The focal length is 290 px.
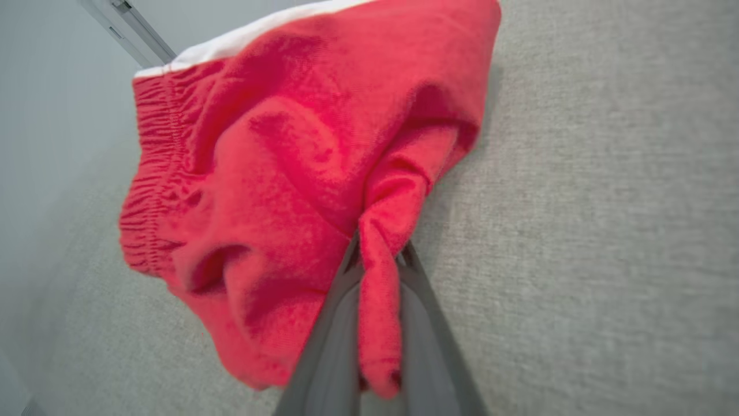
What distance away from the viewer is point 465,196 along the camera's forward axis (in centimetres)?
11.4

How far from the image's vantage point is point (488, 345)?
0.086 meters

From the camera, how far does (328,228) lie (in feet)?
0.336

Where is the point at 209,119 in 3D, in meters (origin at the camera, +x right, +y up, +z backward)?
(-0.067, 0.037, -0.118)

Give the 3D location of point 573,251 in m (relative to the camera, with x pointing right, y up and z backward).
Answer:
(0.065, -0.014, -0.090)

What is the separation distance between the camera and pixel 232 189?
9.9 cm

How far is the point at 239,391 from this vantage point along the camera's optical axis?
0.112 meters

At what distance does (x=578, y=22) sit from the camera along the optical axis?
0.149 meters

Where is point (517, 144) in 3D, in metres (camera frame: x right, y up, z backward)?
(0.062, 0.026, -0.118)

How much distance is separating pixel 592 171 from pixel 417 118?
0.215 ft

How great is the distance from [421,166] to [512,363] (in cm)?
6.6

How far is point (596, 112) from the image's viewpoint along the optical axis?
0.368ft

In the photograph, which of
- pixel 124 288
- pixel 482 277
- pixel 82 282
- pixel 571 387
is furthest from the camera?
pixel 82 282

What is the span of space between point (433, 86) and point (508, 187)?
0.048 m

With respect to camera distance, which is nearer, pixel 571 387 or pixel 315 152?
pixel 571 387

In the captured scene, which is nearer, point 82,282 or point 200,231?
point 200,231

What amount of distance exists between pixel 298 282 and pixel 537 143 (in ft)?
0.351

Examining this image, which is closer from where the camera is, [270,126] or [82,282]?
[270,126]

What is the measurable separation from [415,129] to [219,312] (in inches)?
3.97

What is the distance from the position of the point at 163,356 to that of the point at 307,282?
10.3 centimetres

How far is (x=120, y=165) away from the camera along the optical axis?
28.9 cm

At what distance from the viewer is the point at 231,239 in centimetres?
9.5

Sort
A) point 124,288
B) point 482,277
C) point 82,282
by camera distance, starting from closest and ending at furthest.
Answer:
1. point 482,277
2. point 124,288
3. point 82,282
